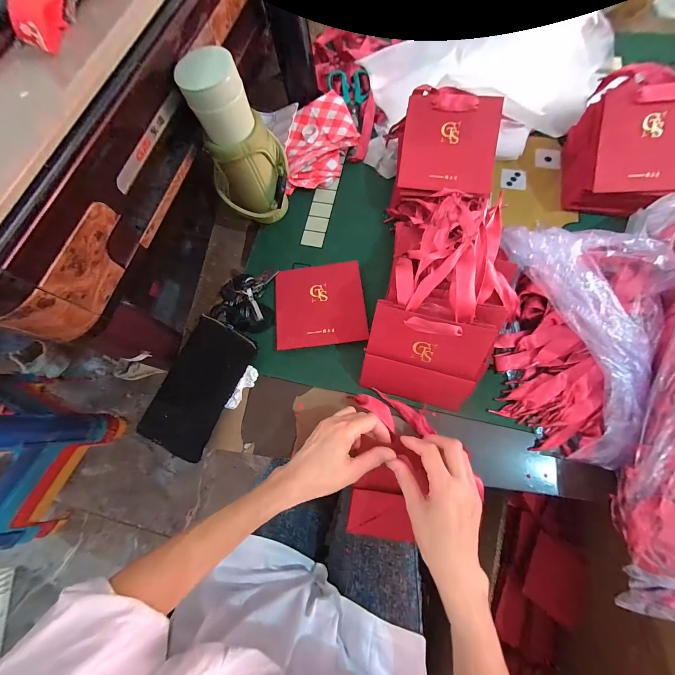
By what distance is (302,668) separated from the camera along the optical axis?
0.32 m

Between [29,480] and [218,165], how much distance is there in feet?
2.89

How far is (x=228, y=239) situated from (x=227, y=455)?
655 millimetres

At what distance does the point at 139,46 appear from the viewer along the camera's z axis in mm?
287

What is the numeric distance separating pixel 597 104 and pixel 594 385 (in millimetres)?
424

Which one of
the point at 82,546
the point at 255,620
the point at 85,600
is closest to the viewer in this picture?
the point at 85,600

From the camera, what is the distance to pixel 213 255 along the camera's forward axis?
0.50 m

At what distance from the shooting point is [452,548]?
0.27 m

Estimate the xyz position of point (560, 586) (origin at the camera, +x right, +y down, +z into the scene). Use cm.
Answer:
(48.5, 54.2, 62.1)

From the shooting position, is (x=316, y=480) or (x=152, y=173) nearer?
(x=316, y=480)

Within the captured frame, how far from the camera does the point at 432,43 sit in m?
0.57

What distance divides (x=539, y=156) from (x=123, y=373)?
3.861 feet

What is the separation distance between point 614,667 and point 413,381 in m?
0.67

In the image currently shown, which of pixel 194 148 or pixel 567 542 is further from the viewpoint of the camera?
pixel 567 542

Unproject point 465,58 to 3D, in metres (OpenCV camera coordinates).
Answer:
(0.230, -0.502, 0.513)

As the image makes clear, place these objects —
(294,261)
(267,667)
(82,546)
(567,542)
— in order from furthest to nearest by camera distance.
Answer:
(82,546)
(567,542)
(294,261)
(267,667)

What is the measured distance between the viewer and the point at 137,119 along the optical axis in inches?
11.73

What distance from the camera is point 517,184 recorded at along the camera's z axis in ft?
1.68

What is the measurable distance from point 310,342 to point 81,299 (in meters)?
0.27

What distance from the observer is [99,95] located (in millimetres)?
265

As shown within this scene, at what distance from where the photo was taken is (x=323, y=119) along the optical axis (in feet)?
1.74

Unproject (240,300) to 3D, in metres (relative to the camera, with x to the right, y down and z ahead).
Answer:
(-0.157, -0.061, 0.463)

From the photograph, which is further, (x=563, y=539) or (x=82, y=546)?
(x=82, y=546)
